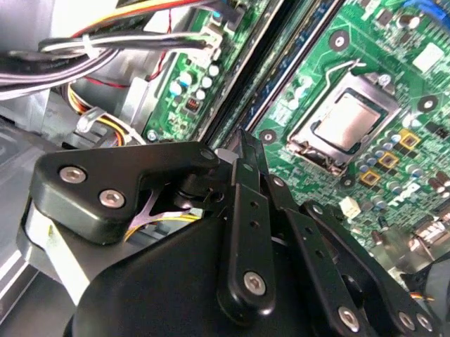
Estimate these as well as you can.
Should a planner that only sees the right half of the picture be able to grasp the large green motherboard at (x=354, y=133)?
yes
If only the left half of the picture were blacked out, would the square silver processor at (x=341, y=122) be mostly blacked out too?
no
